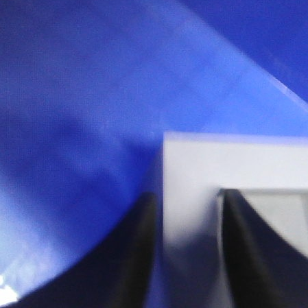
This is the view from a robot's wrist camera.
Query: lateral delta fingertips to the matte gray recessed block located at (272, 205)
A) left 3.9 cm
B) right 3.9 cm
Result: B) right 3.9 cm
Query: How far is it, along the gripper's heading, from the fingertips to the matte gray recessed block located at (272, 205)?
A) 2.1 cm
B) 1.4 cm
C) 4.9 cm
D) 3.2 cm
Result: D) 3.2 cm
